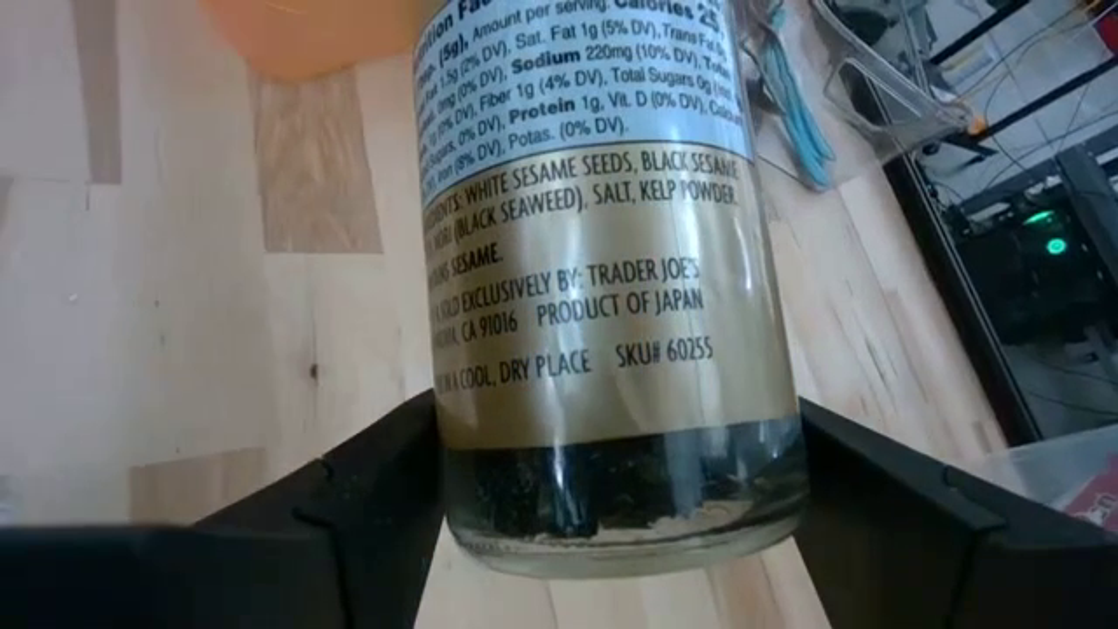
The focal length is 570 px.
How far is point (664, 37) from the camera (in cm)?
8.1
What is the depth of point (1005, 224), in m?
2.487
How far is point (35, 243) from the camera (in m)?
0.184
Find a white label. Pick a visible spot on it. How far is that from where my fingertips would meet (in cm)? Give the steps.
Where the fingertips would meet: at (614, 415), depth ≈ 10.9 cm
White label: at (565, 72), depth ≈ 7.8 cm
Ahead = object depth - fingertip depth = 7.8 - 10.9 = -3.1 cm
Right of the fingertips ≈ -1.0 cm
Down from the fingertips ≈ -5.2 cm
Total distance = sqrt(ahead^2 + right^2 + down^2) = sqrt((-3.1)^2 + (-1.0)^2 + (-5.2)^2) = 6.1 cm
